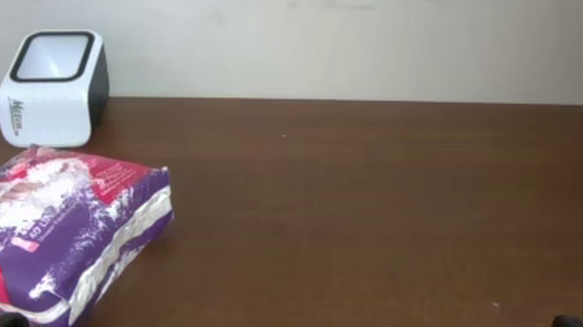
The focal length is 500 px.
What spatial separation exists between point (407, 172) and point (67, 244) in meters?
0.307

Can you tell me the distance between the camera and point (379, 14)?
22.38 inches

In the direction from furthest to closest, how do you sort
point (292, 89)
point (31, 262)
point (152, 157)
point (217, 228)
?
point (292, 89) > point (152, 157) > point (217, 228) > point (31, 262)

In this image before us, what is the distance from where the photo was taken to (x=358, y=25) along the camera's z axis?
1.888ft

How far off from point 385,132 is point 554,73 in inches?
9.07

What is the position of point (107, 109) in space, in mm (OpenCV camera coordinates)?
(-218, -65, 592)

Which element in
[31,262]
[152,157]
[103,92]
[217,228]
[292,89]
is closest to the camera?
[31,262]

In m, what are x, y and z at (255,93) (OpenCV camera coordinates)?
(-0.045, -0.087, 0.623)

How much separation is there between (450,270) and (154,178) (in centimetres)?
21.9

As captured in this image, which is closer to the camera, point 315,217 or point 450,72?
point 315,217

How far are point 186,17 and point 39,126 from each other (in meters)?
0.202

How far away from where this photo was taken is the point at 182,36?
1.923ft

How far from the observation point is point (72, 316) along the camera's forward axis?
0.900ft

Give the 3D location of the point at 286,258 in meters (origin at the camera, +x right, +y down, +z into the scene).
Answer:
(-0.004, 0.069, 0.371)

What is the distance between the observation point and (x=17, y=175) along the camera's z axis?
0.346 metres

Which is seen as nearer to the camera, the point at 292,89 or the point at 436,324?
the point at 436,324

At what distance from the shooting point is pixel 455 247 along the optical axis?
0.385 m

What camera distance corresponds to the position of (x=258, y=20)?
57.6 centimetres

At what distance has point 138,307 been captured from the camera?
32.6 centimetres

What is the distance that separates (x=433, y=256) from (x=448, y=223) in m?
0.047

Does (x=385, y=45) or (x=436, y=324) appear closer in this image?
(x=436, y=324)

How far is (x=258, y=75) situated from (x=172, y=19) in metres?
0.118

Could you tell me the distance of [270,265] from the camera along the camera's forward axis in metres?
0.362
